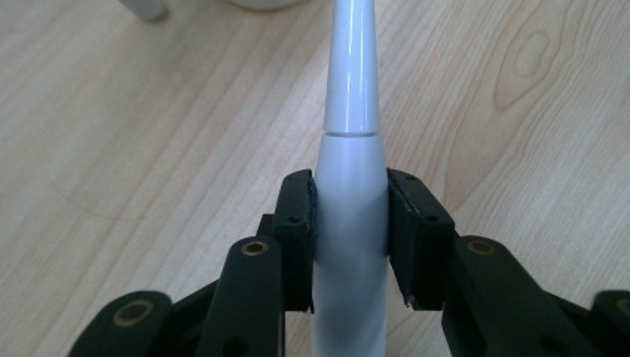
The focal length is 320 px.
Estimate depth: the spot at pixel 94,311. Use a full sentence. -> Measured from the camera, the spot at pixel 94,311 is 0.152 m away.
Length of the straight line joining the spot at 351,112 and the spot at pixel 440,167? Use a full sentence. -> The actual distance between the spot at 351,112 and the spot at pixel 440,167 is close to 0.086 m.
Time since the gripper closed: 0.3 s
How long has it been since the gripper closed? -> 0.3 s
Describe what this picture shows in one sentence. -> A black two-jaw gripper holds a smooth, pale, tapered object above a light wood-grain surface.
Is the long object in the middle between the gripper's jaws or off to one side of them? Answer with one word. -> Between
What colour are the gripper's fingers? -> Black
